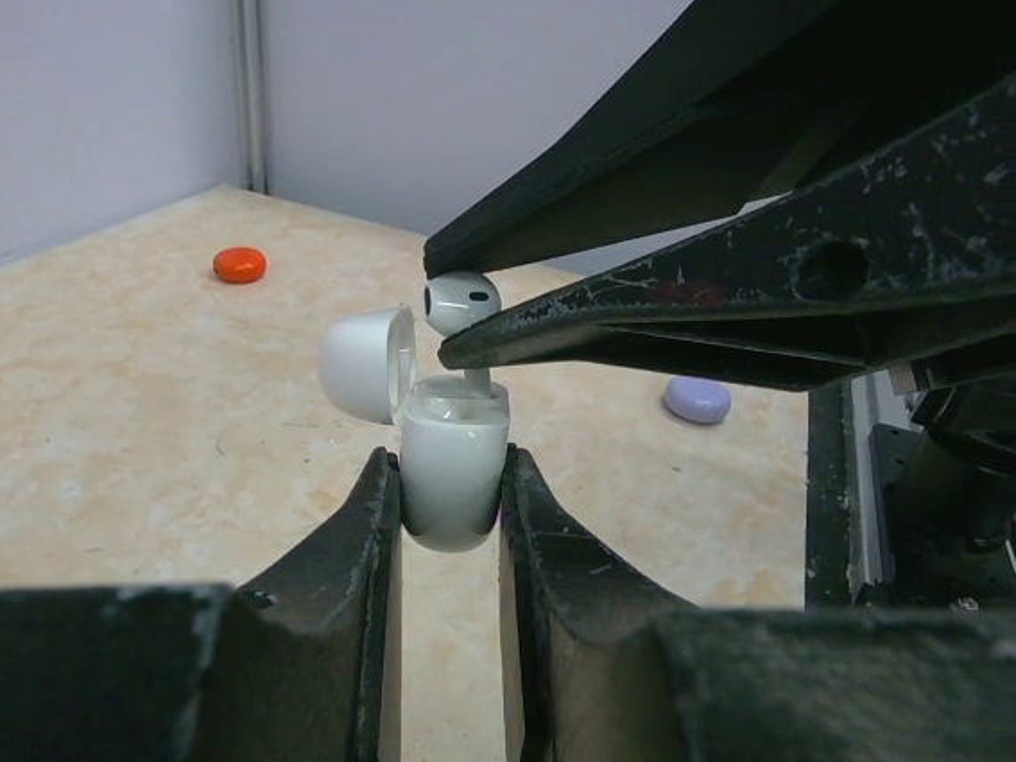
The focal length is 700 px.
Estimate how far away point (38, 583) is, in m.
0.35
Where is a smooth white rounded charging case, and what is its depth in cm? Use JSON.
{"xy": [456, 429], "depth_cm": 12.4}
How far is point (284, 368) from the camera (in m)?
0.54
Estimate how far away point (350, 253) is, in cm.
73.7
